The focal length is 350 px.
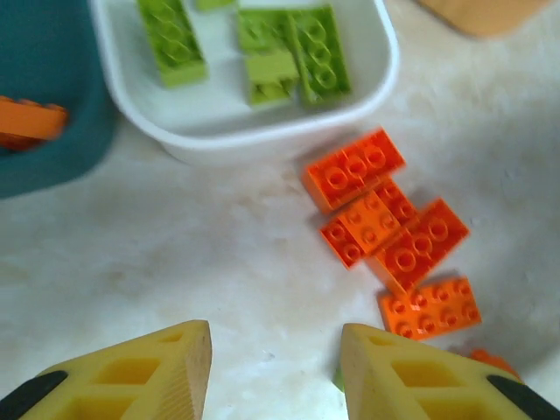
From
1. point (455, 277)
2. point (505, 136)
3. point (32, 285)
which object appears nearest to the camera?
point (32, 285)

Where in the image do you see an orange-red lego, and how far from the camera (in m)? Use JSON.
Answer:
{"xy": [31, 120], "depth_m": 0.198}

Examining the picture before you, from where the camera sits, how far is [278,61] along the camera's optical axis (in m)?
0.225

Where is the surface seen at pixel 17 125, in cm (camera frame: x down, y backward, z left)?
(-5.1, -19.7, 14.8)

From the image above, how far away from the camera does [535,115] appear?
11.10 inches

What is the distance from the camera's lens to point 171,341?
78 millimetres

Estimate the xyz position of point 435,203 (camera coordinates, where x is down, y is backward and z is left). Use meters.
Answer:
(-0.006, -0.229, -0.108)

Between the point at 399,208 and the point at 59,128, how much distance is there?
0.215 m

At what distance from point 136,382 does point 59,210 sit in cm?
18.9

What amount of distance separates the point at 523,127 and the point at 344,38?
6.53 inches

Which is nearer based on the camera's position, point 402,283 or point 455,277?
point 402,283

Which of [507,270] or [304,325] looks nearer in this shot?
[304,325]

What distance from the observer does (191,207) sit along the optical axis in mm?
232

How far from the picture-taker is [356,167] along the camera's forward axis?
23.2cm

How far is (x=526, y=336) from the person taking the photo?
23.8cm

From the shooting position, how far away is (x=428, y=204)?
0.829 feet

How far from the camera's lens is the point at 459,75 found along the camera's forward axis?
0.282 meters

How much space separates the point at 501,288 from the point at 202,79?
0.857ft
